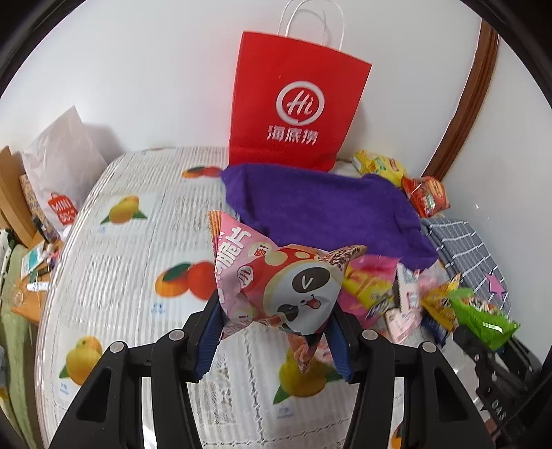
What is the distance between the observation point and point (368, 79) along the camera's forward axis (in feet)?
1.188

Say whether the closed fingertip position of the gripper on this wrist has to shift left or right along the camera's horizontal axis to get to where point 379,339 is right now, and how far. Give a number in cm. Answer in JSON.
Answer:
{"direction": "right", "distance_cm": 4.3}

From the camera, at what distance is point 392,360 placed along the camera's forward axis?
58mm

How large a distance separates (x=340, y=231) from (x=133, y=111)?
0.504 meters

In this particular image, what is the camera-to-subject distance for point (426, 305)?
236mm

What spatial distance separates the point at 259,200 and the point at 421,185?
1.337 feet

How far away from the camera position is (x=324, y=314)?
8.8 centimetres

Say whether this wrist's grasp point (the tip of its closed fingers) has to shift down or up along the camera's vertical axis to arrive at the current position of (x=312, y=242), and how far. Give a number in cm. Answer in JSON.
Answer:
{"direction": "up", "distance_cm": 3.1}

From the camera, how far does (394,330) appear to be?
21.8 cm

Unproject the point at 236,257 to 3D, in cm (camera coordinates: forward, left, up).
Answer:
(10.9, 1.9, -0.9)

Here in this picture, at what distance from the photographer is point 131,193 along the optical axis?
308 millimetres

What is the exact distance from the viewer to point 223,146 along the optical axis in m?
0.464

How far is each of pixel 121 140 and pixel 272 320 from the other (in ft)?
1.783

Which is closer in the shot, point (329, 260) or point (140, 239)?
point (329, 260)

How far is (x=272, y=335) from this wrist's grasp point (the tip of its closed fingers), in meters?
0.103

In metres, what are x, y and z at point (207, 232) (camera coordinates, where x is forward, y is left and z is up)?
(0.285, 0.091, 0.010)

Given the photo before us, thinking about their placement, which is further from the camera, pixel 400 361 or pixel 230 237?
pixel 230 237

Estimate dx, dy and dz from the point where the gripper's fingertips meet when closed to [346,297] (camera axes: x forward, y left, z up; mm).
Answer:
(92, -82, -30)

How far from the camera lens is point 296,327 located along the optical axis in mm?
92

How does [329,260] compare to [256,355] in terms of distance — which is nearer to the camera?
[329,260]

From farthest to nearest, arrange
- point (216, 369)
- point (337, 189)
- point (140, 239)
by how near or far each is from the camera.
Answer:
point (337, 189) > point (140, 239) > point (216, 369)

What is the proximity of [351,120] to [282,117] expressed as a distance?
137mm

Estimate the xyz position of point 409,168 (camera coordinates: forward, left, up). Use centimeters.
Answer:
(60.4, -47.8, 25.1)

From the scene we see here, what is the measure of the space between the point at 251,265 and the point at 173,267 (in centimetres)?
18.4

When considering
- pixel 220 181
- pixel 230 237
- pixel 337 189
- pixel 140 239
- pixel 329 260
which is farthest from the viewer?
pixel 337 189

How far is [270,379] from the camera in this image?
177 mm

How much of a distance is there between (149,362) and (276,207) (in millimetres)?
300
